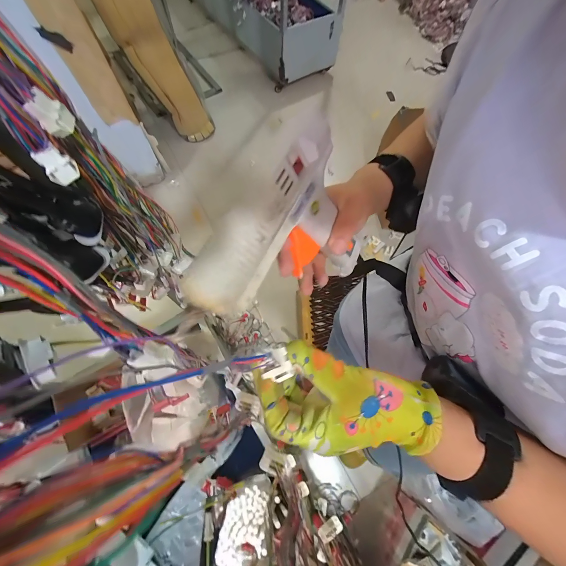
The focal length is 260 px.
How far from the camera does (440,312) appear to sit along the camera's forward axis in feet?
0.81

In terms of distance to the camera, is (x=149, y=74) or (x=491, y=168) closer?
(x=491, y=168)

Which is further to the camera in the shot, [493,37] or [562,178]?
[493,37]

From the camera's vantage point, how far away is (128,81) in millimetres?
1621

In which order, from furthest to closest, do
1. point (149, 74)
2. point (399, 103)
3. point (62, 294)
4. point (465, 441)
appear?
point (399, 103), point (149, 74), point (465, 441), point (62, 294)

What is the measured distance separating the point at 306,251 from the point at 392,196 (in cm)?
14.6

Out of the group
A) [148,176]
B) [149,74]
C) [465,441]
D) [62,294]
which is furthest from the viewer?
[148,176]

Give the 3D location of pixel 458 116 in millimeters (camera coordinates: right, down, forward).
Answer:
(136, -129, 204)

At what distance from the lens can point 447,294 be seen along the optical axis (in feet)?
0.78

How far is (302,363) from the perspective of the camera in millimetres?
195

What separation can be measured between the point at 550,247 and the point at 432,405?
5.16 inches

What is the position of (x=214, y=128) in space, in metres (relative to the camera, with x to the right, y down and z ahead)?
(-0.421, -0.953, 1.618)

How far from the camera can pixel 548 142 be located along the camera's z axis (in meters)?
0.16

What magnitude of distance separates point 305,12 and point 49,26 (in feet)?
5.28

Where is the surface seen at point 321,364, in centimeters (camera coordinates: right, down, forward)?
(2.7, 5.9, 19.0)

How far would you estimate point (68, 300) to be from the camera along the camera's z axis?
142 mm

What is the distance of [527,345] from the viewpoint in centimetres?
17.8

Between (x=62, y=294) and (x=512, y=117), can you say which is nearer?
(x=62, y=294)

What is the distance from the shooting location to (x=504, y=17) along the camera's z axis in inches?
6.63

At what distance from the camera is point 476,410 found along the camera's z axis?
0.707 feet

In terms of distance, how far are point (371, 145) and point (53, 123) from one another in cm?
226.8

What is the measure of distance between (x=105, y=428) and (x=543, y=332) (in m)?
0.98

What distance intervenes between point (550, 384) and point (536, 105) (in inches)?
6.92
